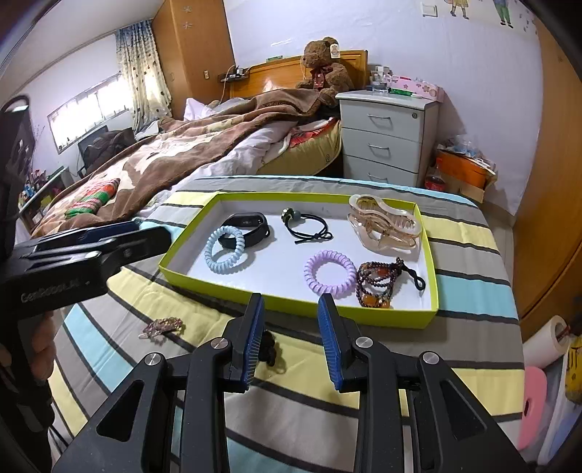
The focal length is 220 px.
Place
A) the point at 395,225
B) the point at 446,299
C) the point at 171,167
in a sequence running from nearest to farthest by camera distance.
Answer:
the point at 446,299, the point at 395,225, the point at 171,167

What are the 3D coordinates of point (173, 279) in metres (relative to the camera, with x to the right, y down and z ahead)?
(-0.127, 0.038, 0.221)

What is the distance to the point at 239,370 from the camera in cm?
6.7

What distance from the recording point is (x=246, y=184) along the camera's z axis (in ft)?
1.305

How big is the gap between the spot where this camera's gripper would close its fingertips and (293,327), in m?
0.069

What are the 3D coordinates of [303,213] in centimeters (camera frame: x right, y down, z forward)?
(1.9, -4.1, 29.7)

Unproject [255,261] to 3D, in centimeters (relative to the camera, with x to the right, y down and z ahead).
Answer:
(-3.8, 1.9, 24.9)

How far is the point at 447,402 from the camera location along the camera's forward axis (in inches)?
1.77

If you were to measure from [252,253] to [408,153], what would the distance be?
843 mm

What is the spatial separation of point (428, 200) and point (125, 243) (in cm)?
36.7

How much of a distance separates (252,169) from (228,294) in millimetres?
605

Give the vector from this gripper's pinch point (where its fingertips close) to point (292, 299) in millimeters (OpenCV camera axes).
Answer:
(1, 7, 42)

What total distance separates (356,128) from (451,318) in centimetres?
94.0

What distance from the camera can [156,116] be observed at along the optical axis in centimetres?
200.1

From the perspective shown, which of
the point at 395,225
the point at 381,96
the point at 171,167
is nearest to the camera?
the point at 395,225

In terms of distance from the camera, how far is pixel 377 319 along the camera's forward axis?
0.538 feet

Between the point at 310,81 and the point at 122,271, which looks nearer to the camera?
the point at 122,271

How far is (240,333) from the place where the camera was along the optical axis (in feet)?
0.268

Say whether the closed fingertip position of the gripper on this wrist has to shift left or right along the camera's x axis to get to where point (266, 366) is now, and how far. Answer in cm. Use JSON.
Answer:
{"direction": "left", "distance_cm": 2.0}

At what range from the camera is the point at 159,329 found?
0.194m

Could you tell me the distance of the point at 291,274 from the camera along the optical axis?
230 millimetres

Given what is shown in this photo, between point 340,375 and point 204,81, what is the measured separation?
2.374m

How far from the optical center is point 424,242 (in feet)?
0.652

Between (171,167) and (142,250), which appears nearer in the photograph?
(142,250)

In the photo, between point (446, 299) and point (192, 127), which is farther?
point (192, 127)

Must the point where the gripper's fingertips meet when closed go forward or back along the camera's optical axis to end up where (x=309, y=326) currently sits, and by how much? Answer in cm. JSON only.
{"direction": "forward", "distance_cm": 5.7}

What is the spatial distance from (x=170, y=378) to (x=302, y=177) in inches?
14.43
